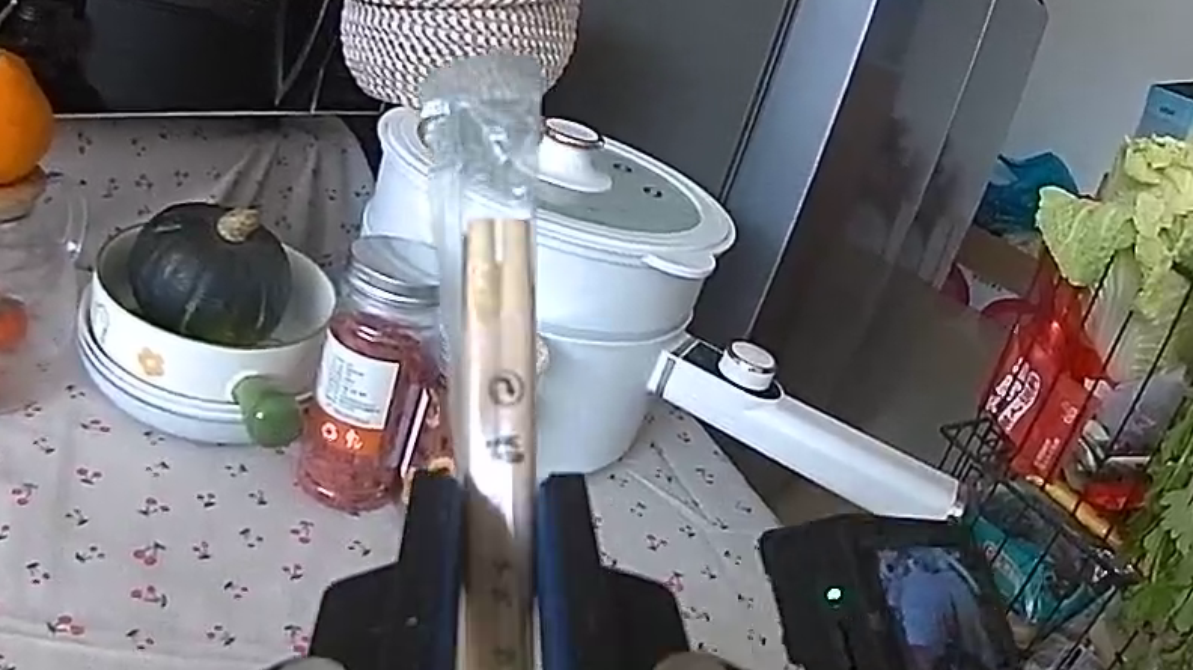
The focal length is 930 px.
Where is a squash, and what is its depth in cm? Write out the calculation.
Location: (205, 268)
Opposite edges: (127, 265), (291, 282)
Size in the image = √((291 − 127)² + (282 − 265)²) = 165 px
Physical size ≈ 9.7 cm
Depth = focal length × physical size / size in the image = 930 × 9.7 / 165 = 54.7 cm
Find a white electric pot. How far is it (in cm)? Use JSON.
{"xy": [631, 235], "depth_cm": 50.7}
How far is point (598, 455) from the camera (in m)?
0.583
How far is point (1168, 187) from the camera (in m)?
0.445
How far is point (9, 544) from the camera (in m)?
0.388
